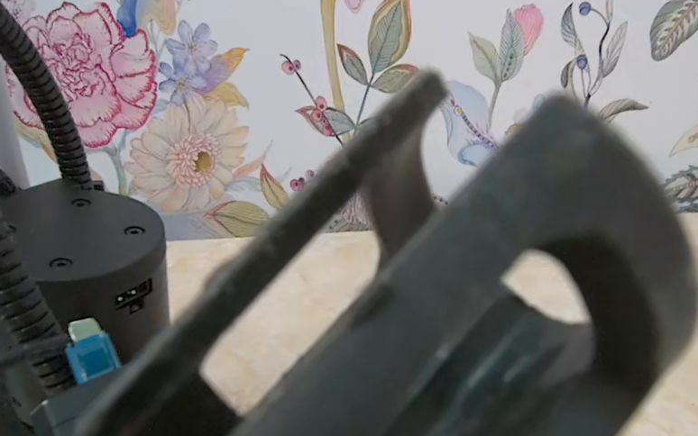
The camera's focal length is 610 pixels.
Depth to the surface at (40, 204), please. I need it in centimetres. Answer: Approximately 22.8 centimetres.
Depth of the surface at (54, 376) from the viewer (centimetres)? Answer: It's about 15.6 centimetres away.
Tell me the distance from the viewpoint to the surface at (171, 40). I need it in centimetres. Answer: The surface at (171, 40) sits about 64.6 centimetres away.
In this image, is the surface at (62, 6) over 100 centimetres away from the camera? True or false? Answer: False
